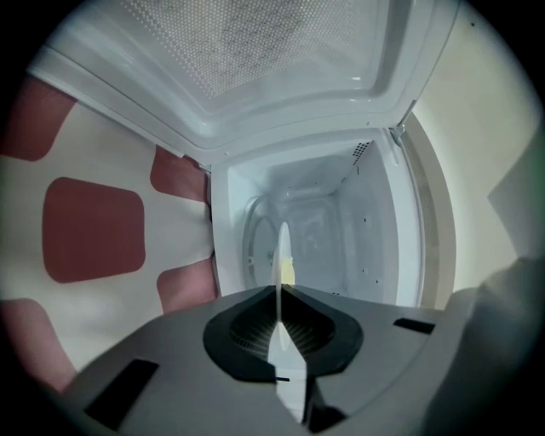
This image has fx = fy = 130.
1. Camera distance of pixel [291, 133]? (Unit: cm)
11.2 cm or so.
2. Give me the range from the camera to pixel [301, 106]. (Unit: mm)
85 mm.
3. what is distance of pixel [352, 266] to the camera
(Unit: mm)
It's 287 mm away.
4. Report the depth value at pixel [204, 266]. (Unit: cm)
Roughly 14.8 cm.
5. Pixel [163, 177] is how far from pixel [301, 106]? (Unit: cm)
They're about 14.7 cm apart.
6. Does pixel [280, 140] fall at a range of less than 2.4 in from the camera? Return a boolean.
false
